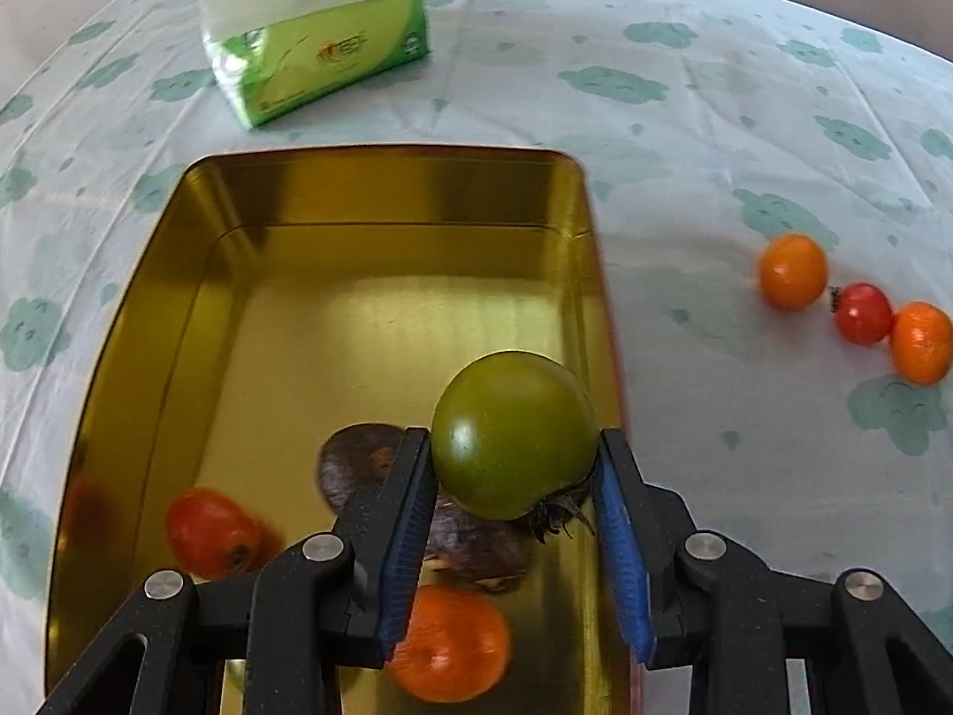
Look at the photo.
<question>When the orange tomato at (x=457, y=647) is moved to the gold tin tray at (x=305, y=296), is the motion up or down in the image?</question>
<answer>up</answer>
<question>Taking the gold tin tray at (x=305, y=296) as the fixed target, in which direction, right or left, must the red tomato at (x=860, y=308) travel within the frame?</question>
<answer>left</answer>
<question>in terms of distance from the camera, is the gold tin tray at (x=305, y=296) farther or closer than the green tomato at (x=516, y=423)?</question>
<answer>farther</answer>
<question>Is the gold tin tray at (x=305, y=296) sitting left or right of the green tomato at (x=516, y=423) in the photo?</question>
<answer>left</answer>
